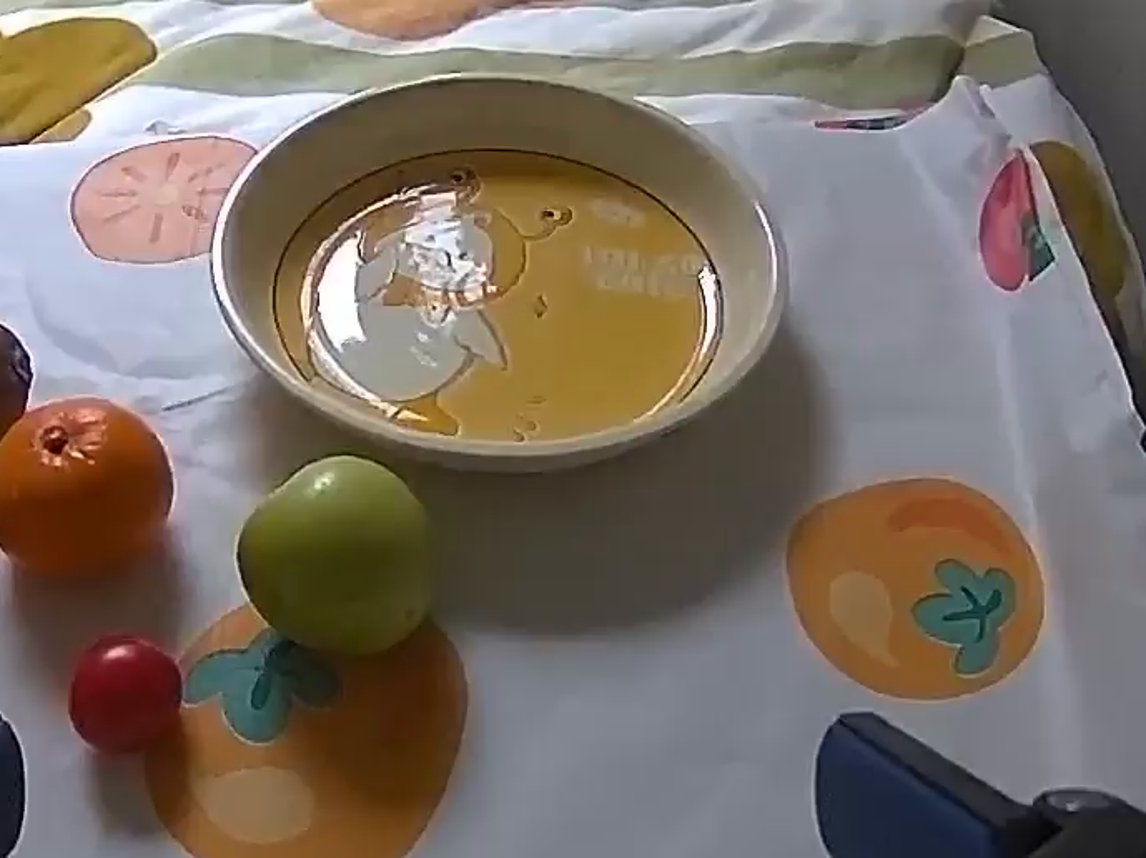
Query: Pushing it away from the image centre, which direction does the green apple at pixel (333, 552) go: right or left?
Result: left
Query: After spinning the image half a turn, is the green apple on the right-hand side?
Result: yes
